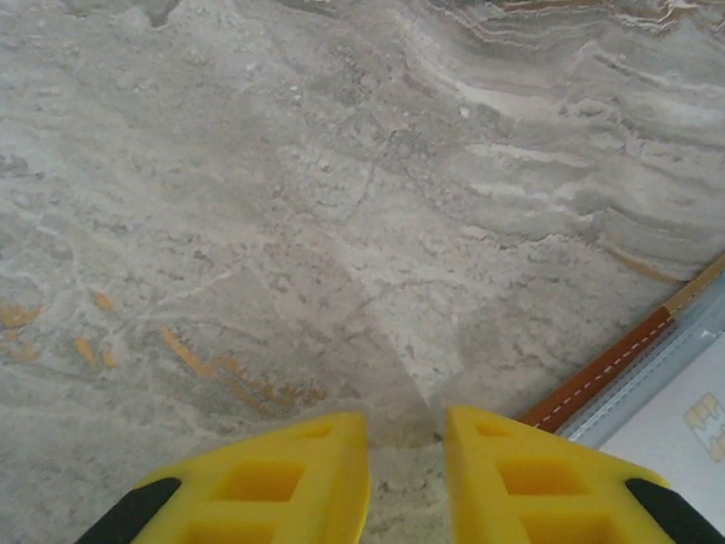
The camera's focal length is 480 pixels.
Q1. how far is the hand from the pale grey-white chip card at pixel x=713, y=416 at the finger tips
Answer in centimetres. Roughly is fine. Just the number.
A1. 6

